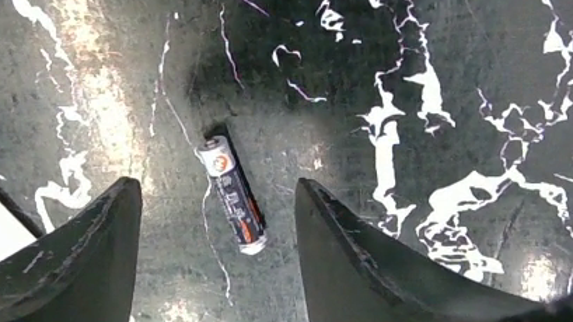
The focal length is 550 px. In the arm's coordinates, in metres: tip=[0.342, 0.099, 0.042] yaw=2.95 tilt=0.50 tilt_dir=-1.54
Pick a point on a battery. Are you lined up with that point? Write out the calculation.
Battery: at (224, 171)
Spot straight below the gripper: (229, 152)
Offset right in the image ~ -0.001 m
Offset up in the image ~ -0.007 m
Image right, in the arm's axes = (cos(yaw), sin(yaw)) = (cos(2.95), sin(2.95)) = (-0.982, 0.190)
Image up, in the arm's axes = (-sin(yaw), cos(yaw)) = (-0.190, -0.982)
Move = offset right * image right + offset up * image up = -0.001 * (-0.982, 0.190) + (-0.007) * (-0.190, -0.982) = (0.002, 0.007) m
New position = tip + move = (0.342, 0.099) + (0.002, 0.007) = (0.344, 0.106) m
Length of the move = sqrt(0.002**2 + 0.007**2) = 0.007 m
Lined up (within 0.02 m)? 0.007 < 0.02, so yes
